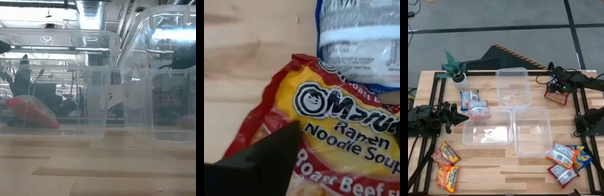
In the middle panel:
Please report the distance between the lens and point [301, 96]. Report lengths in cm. The camera is 10.6 cm from point [301, 96].
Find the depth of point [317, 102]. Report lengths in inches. Point [317, 102] sits about 4.1 in away.
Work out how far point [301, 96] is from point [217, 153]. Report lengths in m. Close to 0.109 m.
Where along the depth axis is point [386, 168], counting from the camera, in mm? Point [386, 168] sits about 97 mm away.
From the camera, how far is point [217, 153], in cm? 16.9 cm or so.
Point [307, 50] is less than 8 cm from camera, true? No.
